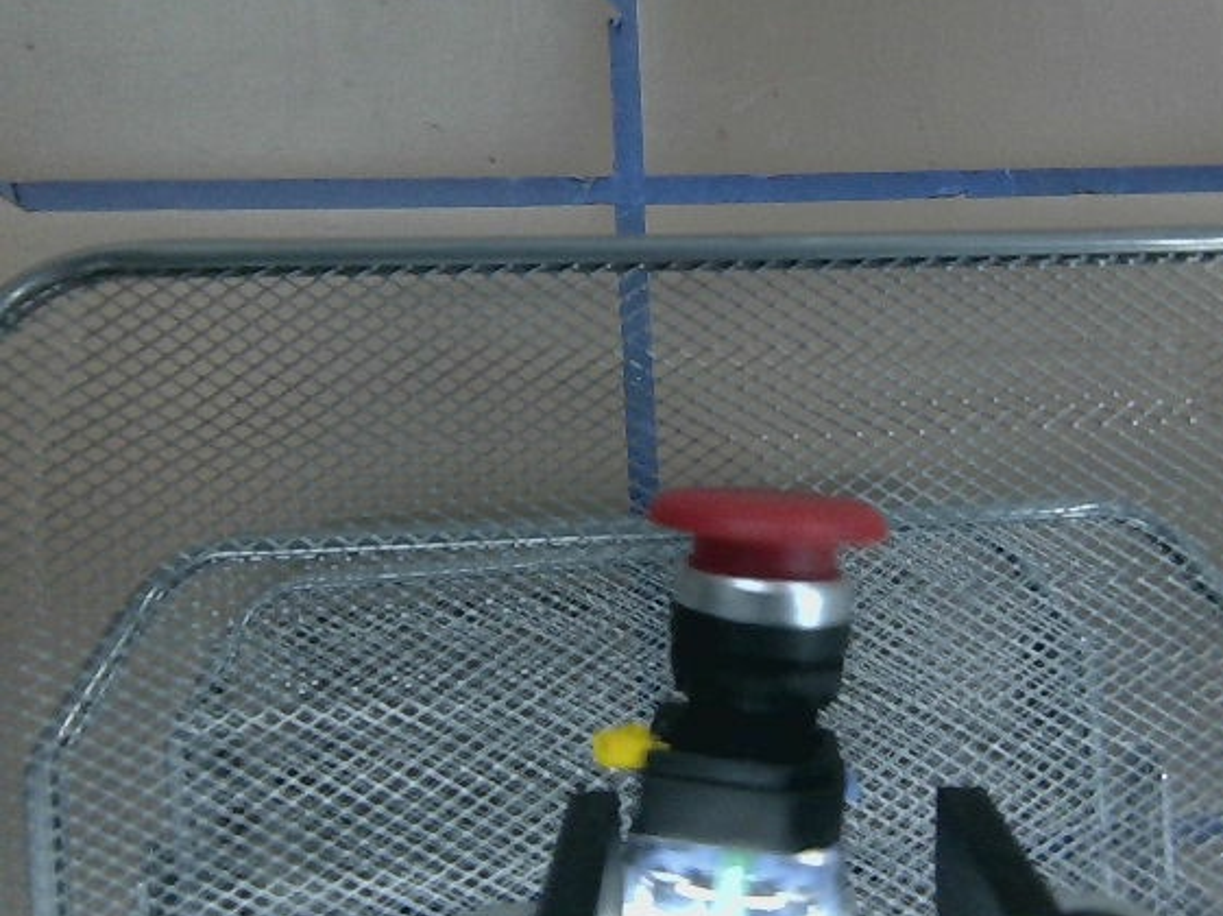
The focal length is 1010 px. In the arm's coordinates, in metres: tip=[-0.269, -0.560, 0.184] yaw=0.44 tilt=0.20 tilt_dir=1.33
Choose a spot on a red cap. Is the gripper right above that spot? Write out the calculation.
Red cap: at (768, 535)
Going straight down, the gripper lands at: (738, 790)
Gap right in the image ≈ 0.010 m
Gap up in the image ≈ 0.052 m
Image right, in the arm's axes = (cos(yaw), sin(yaw)) = (cos(0.44), sin(0.44)) = (0.905, 0.426)
Image up, in the arm's axes = (-sin(yaw), cos(yaw)) = (-0.426, 0.905)
Move = gap right × image right + gap up × image up = 0.010 × (0.905, 0.426) + 0.052 × (-0.426, 0.905) = (-0.013, 0.051) m
Target = tip + move = (-0.269, -0.560) + (-0.013, 0.051) = (-0.282, -0.509) m
Length of the move = √((-0.013)² + 0.051²) = 0.053 m
Lined up (within 0.02 m)? 0.053 ≥ 0.02, so no
